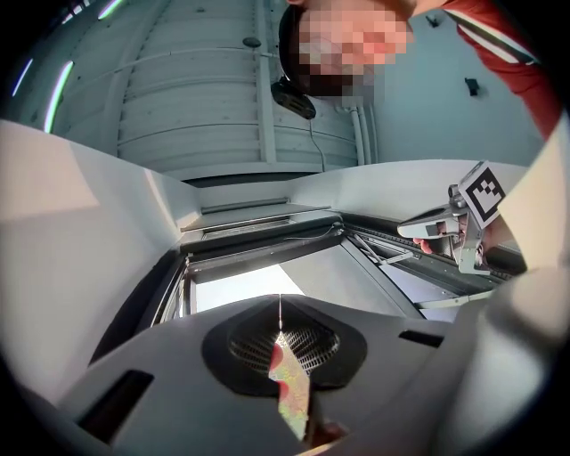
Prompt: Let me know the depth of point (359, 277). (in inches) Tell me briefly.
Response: Seen from the camera, point (359, 277) lies at a depth of 19.5 in.

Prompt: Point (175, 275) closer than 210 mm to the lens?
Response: nope

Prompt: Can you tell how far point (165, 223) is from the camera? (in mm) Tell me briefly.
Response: Looking through the camera, point (165, 223) is about 340 mm away.

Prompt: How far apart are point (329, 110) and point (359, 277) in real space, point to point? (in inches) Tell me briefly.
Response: In the real scene, point (329, 110) and point (359, 277) are separated by 88.3 in, point to point.

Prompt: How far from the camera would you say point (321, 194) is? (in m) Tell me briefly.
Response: From the viewpoint of this photo, point (321, 194) is 0.834 m away.

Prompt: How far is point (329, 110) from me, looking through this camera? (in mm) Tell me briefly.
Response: The z-distance from the camera to point (329, 110) is 1574 mm.

